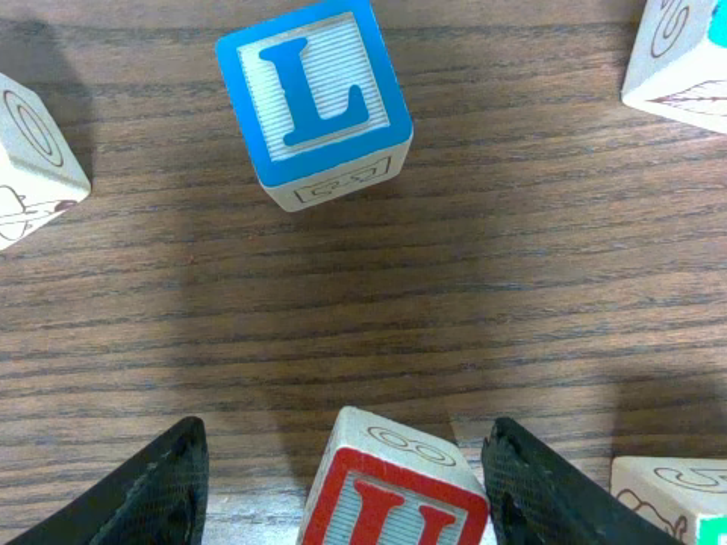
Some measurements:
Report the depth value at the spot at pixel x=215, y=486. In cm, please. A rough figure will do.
Around 12cm
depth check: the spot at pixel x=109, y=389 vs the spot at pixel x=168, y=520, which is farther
The spot at pixel x=109, y=389
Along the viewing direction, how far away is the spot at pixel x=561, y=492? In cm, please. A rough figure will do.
Around 7cm
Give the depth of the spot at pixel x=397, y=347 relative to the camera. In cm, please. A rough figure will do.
Around 12cm
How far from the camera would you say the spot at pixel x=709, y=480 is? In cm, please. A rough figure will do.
Around 11cm
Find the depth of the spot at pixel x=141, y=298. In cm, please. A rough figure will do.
Around 12cm
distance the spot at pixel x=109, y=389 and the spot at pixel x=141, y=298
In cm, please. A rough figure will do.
Around 2cm
